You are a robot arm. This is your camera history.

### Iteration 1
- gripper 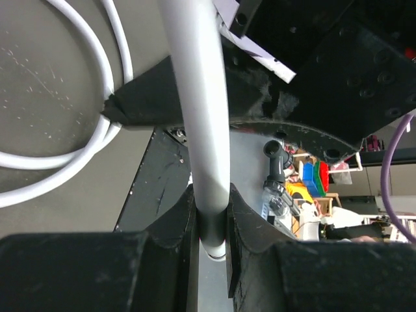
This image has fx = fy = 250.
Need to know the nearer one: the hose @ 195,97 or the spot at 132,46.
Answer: The hose @ 195,97.

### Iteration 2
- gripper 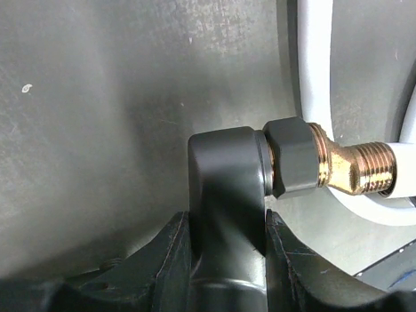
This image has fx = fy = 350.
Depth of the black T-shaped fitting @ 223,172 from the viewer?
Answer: 118 millimetres.

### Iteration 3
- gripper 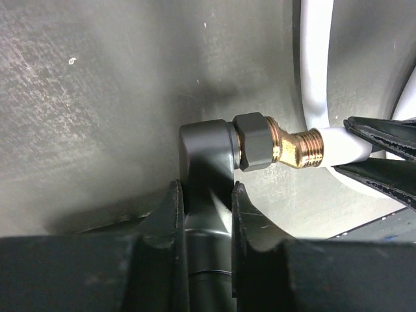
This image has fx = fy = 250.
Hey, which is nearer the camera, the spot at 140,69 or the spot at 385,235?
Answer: The spot at 140,69.
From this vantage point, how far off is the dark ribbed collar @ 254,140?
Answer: 121 millimetres.
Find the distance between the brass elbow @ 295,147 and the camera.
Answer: 132 millimetres.
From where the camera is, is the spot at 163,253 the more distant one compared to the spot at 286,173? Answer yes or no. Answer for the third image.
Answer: No.
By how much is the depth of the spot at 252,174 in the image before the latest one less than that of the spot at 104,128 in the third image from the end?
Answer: 218 millimetres.
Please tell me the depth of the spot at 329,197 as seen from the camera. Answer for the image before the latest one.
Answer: 243 millimetres.
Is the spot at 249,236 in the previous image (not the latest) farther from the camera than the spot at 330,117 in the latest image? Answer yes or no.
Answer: No.
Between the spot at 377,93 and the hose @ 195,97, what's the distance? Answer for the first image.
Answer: 92 millimetres.
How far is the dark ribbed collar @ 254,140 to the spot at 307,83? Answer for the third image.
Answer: 52 millimetres.
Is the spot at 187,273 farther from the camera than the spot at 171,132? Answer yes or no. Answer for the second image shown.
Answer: No.
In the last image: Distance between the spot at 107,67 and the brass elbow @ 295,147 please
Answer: 101 millimetres.
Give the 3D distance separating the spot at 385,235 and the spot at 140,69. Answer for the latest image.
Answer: 390 millimetres.
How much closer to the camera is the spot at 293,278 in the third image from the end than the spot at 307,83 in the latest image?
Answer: 111 millimetres.
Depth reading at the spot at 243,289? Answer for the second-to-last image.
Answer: 124 millimetres.
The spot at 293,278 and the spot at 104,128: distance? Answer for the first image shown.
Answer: 345 millimetres.
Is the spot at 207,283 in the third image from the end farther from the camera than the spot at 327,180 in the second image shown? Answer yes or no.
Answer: Yes.
